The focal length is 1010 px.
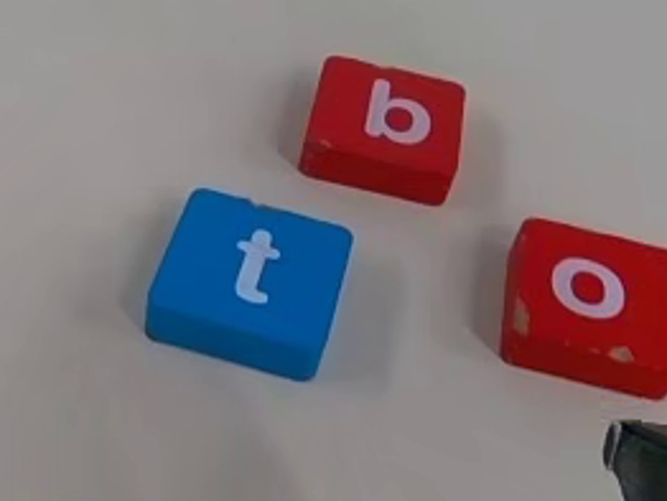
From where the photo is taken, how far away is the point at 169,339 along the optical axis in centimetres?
18.4

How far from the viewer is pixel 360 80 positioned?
9.19 inches

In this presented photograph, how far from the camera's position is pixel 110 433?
170 mm

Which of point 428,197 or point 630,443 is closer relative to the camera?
point 630,443

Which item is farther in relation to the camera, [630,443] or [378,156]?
[378,156]

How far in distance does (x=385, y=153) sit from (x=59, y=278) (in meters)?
0.073

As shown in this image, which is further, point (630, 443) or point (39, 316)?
point (39, 316)

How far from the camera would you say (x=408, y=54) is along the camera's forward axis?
25.7 centimetres

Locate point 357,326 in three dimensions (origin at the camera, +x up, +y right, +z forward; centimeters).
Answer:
(-1.5, 0.4, 19.6)

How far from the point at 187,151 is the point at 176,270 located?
1.74 inches

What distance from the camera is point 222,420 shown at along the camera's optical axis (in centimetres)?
17.6

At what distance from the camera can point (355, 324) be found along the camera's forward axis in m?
0.197

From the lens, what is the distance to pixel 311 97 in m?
0.240

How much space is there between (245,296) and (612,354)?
69mm

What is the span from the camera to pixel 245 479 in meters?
0.169

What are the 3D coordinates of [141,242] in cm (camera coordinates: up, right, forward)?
(0.2, -3.9, 20.2)

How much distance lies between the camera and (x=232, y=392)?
0.595 ft

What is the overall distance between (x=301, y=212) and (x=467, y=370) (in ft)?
0.161

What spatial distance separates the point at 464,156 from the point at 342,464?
0.289ft

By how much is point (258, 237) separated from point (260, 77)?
0.202ft

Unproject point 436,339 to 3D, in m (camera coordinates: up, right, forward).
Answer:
(-0.017, 0.020, 0.198)
